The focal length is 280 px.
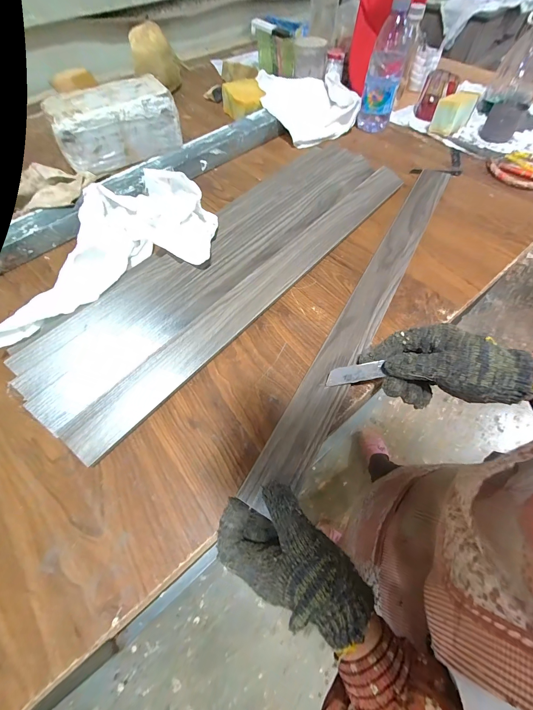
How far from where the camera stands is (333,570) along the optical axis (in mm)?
215

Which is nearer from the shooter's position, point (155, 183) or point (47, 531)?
point (47, 531)

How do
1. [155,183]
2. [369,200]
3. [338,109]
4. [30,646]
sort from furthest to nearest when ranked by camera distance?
[338,109], [369,200], [155,183], [30,646]

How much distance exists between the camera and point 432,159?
1.975ft

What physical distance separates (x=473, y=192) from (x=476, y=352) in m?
0.462

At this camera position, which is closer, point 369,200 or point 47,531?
point 47,531

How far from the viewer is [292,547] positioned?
22.5 centimetres

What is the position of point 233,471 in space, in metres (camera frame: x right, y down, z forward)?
(-0.034, 0.122, 0.297)

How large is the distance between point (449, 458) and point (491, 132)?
41.54 inches

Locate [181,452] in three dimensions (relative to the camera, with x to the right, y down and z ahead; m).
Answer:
(-0.092, 0.106, 0.308)

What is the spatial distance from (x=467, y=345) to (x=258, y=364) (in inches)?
8.66

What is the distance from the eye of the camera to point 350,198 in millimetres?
484

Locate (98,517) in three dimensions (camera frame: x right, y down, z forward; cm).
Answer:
(-16.6, 16.1, 28.0)

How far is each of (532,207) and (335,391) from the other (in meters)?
0.548

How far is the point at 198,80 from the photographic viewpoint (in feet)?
2.824

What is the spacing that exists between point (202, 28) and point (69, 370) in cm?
135.1

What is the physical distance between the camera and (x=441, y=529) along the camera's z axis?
22.3 centimetres

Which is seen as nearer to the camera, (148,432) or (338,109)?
(148,432)

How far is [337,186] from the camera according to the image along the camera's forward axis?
0.513 meters

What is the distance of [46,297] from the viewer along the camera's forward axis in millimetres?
393

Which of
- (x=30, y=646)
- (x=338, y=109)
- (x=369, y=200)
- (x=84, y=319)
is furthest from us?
(x=338, y=109)

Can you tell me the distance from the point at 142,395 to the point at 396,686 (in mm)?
320

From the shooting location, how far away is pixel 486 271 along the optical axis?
43.2 centimetres
